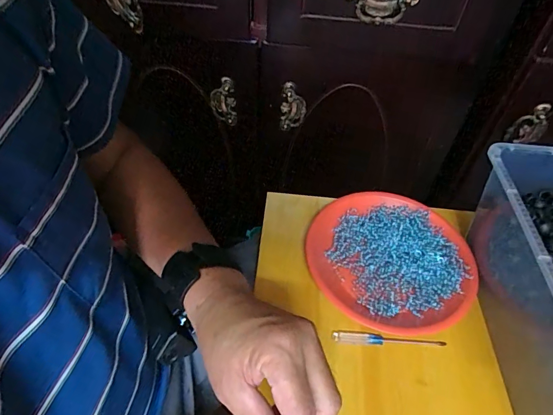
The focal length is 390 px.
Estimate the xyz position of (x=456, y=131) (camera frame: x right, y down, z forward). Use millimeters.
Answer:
(294, -123, 630)

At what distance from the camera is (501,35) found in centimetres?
49.7

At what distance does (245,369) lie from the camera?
0.871ft

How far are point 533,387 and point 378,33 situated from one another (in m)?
0.446

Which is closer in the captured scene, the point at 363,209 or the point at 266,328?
the point at 266,328

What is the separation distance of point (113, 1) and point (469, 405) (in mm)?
634

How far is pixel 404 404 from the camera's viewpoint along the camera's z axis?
377 mm

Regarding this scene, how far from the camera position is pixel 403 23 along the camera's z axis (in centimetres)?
51.2

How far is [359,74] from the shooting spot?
592 millimetres

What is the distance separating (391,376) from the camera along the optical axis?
392mm

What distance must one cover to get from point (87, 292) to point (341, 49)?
46.2 cm

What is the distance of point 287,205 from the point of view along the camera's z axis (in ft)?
1.771

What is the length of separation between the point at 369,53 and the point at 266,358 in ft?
1.516

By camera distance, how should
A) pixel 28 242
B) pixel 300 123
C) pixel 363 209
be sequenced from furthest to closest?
pixel 300 123 → pixel 363 209 → pixel 28 242

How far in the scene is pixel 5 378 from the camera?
0.236 meters

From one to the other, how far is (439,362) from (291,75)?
17.35 inches

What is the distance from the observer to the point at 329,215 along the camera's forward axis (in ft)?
1.681

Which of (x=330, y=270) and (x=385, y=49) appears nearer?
(x=330, y=270)

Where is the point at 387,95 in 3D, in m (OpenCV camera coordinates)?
(0.176, -0.179, 0.614)

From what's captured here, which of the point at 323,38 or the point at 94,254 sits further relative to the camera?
the point at 323,38

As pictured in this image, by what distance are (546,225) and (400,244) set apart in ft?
0.494

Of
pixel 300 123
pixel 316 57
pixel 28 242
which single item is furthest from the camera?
pixel 300 123

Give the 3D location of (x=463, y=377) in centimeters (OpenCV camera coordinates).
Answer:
(19.1, 17.3, 39.4)
